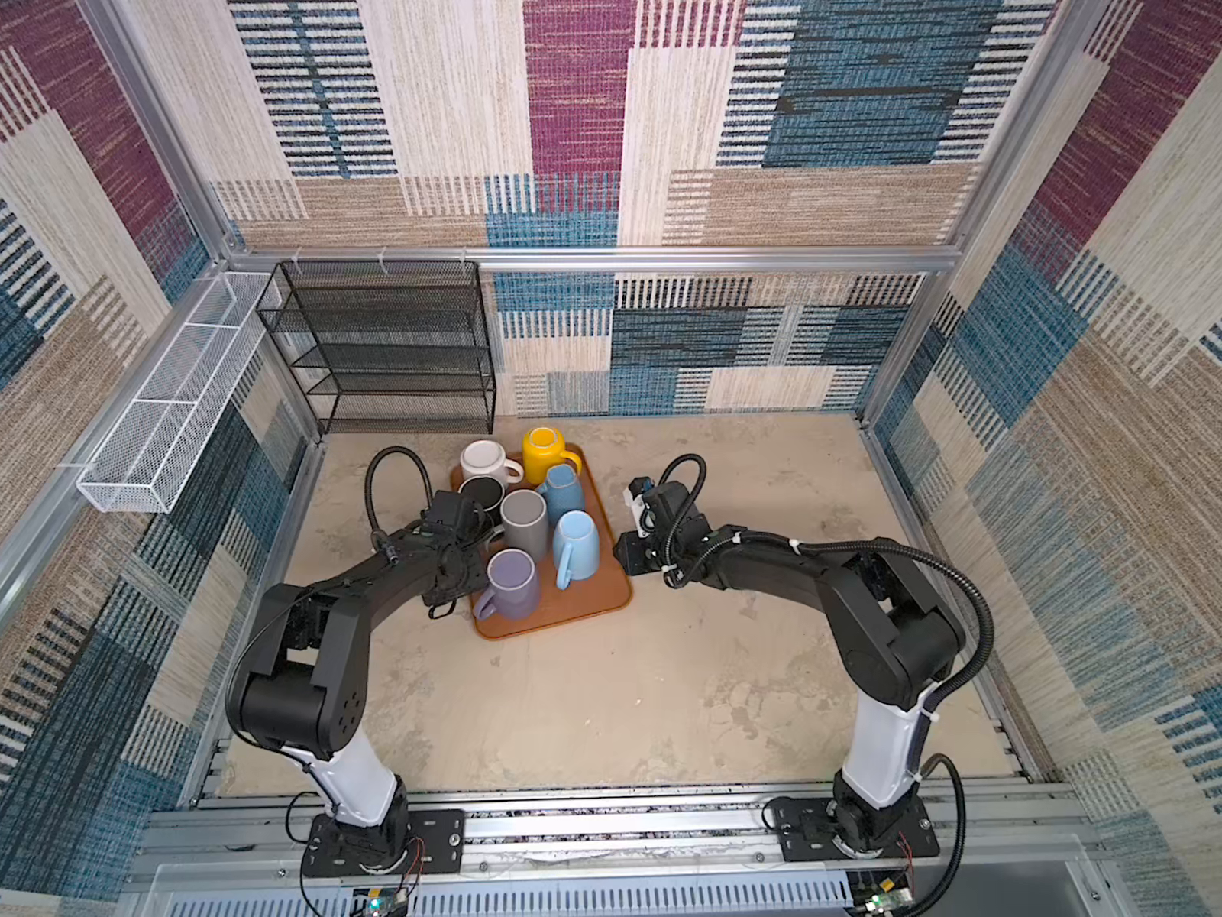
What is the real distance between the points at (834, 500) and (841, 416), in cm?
24.7
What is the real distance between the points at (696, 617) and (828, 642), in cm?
20.8
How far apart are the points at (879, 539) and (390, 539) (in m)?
0.533
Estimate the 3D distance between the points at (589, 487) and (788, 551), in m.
0.534
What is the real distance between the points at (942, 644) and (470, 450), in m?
0.790
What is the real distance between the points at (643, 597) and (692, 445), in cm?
37.3
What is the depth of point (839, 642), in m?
0.543
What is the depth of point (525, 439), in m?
1.072
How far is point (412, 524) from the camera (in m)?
0.780
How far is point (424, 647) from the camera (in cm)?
92.5
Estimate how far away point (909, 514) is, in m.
1.134
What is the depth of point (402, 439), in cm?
121.3
